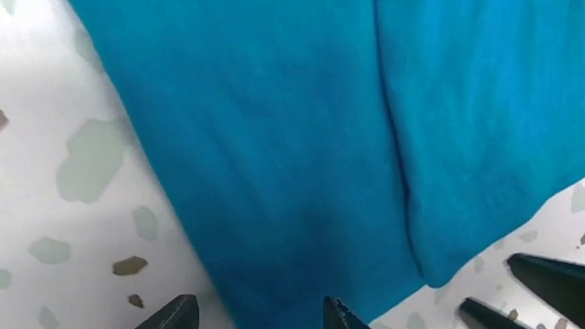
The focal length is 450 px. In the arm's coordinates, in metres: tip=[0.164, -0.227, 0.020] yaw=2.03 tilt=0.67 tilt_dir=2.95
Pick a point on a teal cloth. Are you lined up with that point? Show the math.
Teal cloth: at (313, 96)
Where the gripper would land if lowered vertically: (245, 291)
Gap right in the picture ≈ 0.026 m
Gap up in the picture ≈ 0.065 m
Picture right, in the arm's axes = (cos(yaw), sin(yaw)) = (cos(2.03), sin(2.03)) = (-0.443, 0.896)
Picture up, in the arm's axes = (-sin(yaw), cos(yaw)) = (-0.896, -0.443)
Move = gap right * picture right + gap up * picture up = 0.026 * (-0.443, 0.896) + 0.065 * (-0.896, -0.443) = (-0.070, -0.005) m
Goal = tip + move = (0.164, -0.227) + (-0.070, -0.005) = (0.094, -0.232) m
Distance to move = sqrt((-0.070)^2 + (-0.005)^2) = 0.070 m
Lined up (within 0.02 m)? 0.070 >= 0.02, so no
